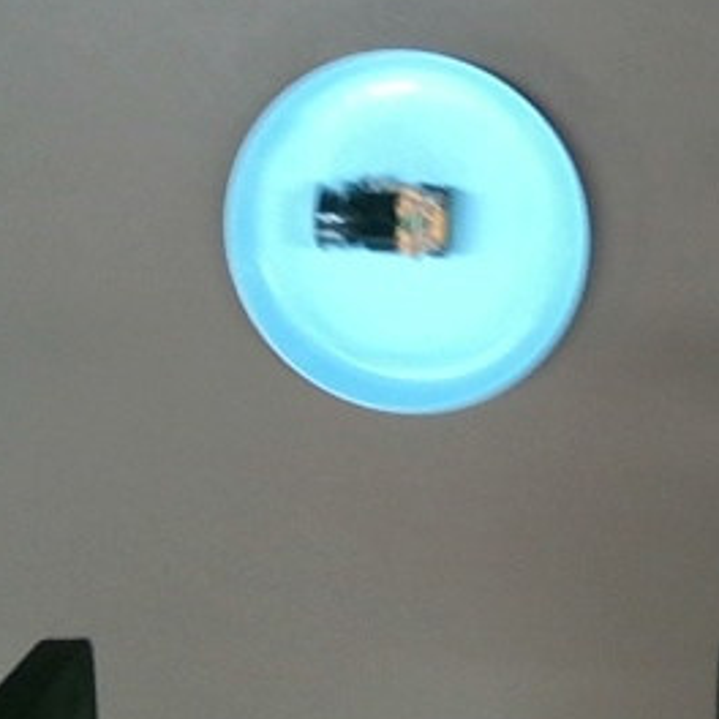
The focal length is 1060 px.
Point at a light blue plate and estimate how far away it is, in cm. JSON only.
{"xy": [396, 333], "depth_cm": 56.2}
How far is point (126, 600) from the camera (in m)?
0.63
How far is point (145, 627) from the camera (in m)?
0.63
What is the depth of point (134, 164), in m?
0.56
